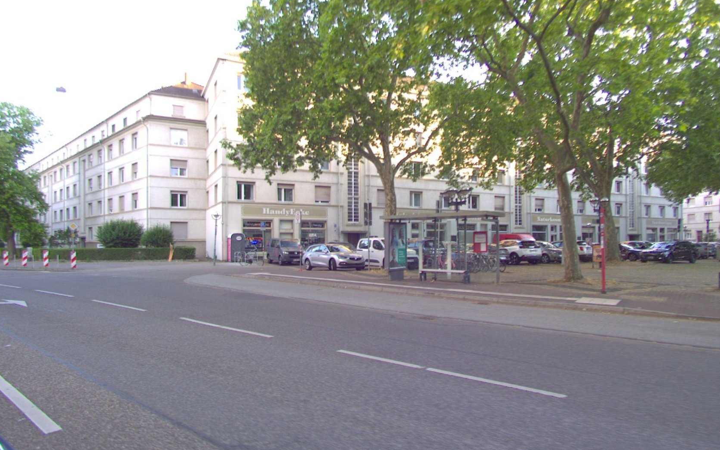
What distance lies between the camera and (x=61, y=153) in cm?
6373

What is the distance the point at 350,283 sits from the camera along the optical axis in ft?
52.7

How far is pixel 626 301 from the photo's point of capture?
433 inches

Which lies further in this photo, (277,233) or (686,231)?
(686,231)

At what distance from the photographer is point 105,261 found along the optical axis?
112 ft

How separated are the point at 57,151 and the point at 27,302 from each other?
217 feet

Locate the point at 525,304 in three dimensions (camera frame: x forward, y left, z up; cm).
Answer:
(1171, -444, -208)

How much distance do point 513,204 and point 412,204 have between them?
14068 mm

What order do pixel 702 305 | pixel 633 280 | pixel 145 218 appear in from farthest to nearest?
pixel 145 218 → pixel 633 280 → pixel 702 305

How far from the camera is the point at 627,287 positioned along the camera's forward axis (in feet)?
45.4

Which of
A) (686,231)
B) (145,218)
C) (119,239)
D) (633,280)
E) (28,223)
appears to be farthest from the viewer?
(686,231)

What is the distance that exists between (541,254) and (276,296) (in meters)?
20.3

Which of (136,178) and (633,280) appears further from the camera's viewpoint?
(136,178)

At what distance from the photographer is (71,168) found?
5856cm

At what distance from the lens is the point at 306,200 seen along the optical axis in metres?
38.4

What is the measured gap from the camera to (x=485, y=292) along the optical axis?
42.7ft

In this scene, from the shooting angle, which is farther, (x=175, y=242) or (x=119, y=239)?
(x=175, y=242)

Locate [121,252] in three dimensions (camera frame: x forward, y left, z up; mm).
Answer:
(33776, 19295, -2121)

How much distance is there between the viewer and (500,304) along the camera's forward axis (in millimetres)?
11867

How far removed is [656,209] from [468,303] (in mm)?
65072

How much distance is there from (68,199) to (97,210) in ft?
46.7

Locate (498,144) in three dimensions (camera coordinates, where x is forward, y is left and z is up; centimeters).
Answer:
(2550, -803, 457)

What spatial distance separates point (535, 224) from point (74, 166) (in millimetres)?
61457
